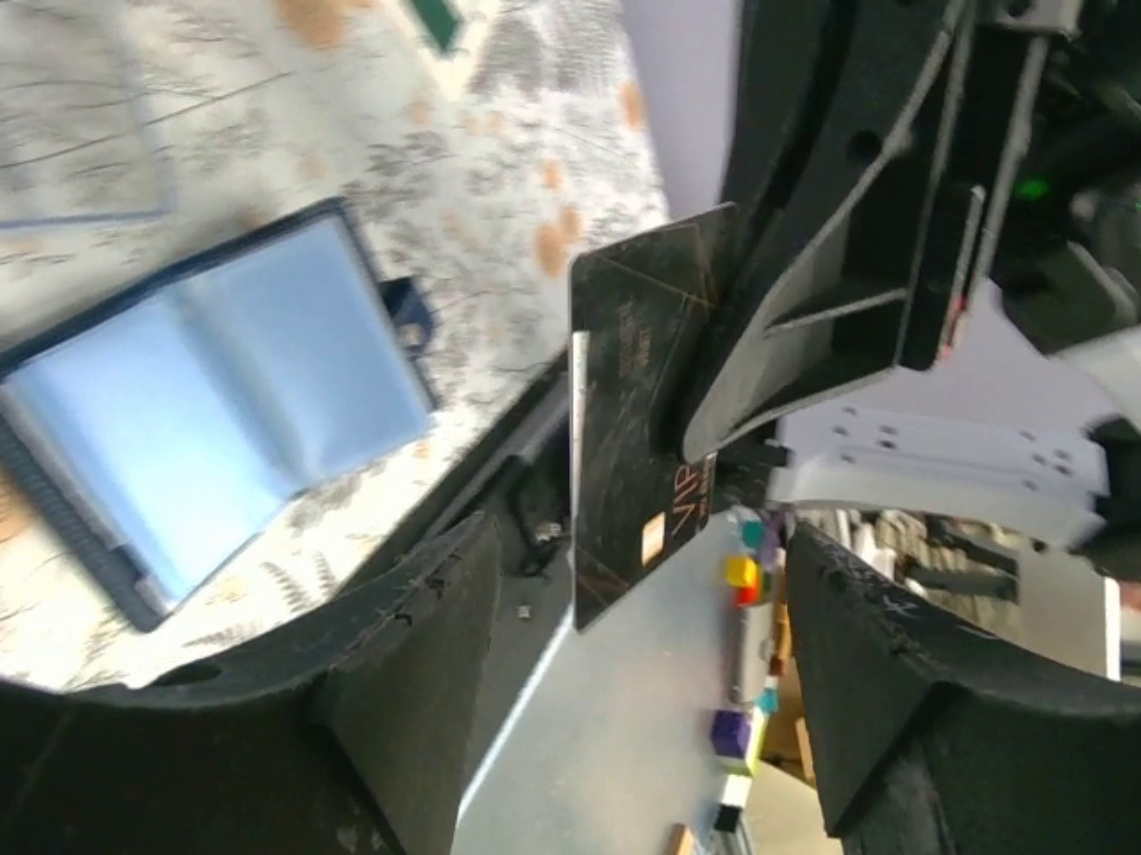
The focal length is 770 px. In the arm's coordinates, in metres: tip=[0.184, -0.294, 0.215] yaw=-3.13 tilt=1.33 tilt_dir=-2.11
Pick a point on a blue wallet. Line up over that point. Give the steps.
Blue wallet: pixel (225, 388)
Spot straight below the gripper: (24, 521)
Offset right in the image ≈ 0.060 m
Offset up in the image ≈ 0.050 m
Image right, in the arm's axes = (cos(yaw), sin(yaw)) = (cos(-3.13), sin(-3.13)) = (-1.000, -0.012)
Image up, in the arm's axes = (-sin(yaw), cos(yaw)) = (0.012, -1.000)
Move = offset right × image right + offset up × image up = 0.060 × (-1.000, -0.012) + 0.050 × (0.012, -1.000) = (-0.059, -0.051) m
Goal = tip + move = (0.184, -0.294) + (-0.059, -0.051) = (0.125, -0.345) m
Distance to move = √((-0.059)² + (-0.051)²) = 0.078 m
Already lined up (within 0.02 m)? 0.078 ≥ 0.02, so no
